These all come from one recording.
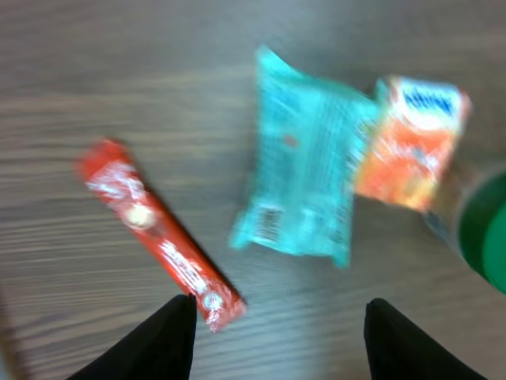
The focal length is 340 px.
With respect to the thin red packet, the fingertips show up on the right side of the frame.
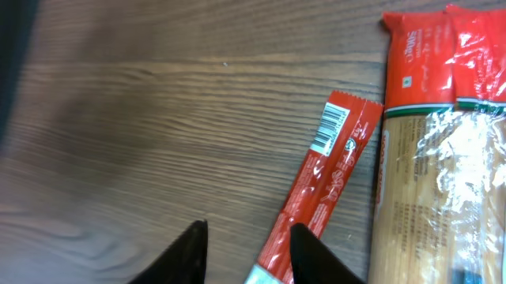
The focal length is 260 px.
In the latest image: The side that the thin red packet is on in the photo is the right.
